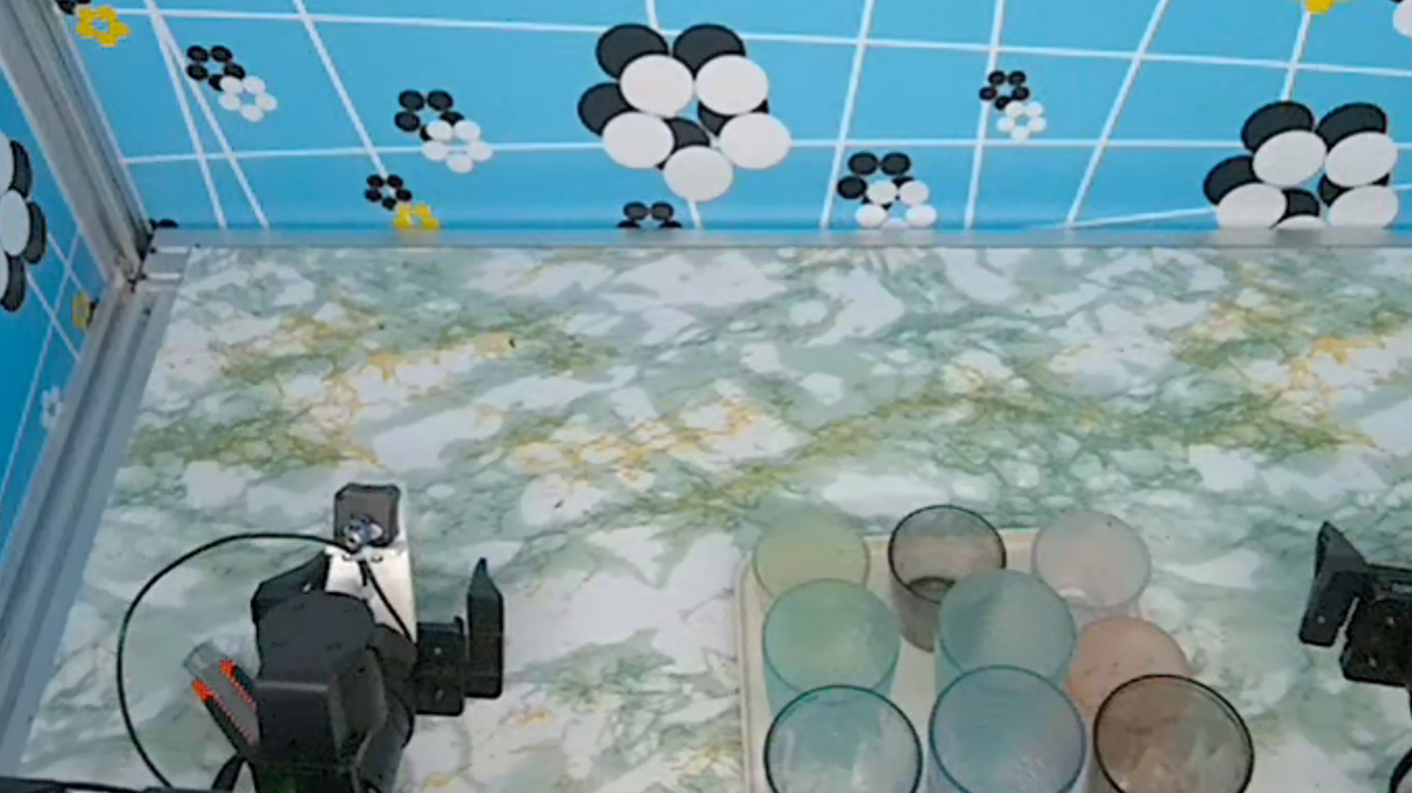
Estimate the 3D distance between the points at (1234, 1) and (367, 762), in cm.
79.2
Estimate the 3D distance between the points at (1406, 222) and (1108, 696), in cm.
63.1
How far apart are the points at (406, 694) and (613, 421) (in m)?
0.330
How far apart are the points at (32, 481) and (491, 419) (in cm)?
35.4
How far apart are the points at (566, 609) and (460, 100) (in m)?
0.414
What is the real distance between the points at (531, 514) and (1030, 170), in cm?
48.4
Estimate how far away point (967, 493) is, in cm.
107.5
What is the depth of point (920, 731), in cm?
81.0
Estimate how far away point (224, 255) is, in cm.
122.8
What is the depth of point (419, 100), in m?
1.177
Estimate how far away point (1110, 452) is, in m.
1.101
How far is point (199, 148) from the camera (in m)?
1.209
